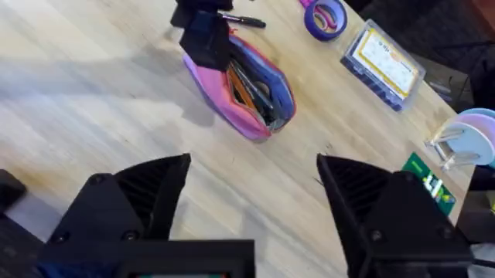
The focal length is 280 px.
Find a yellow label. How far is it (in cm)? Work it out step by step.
Position in the image: (384, 62)
Edges: (361, 40), (411, 84)
Apparent span = √((411 − 361)² + (84 − 40)²) = 67 px
True span ≈ 16.1 cm
Depth = focal length × true span ÷ apparent span = 280 × 16.1 ÷ 67 = 67.3 cm
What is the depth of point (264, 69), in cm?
46.7
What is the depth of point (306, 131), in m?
0.580
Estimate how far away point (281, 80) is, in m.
0.461
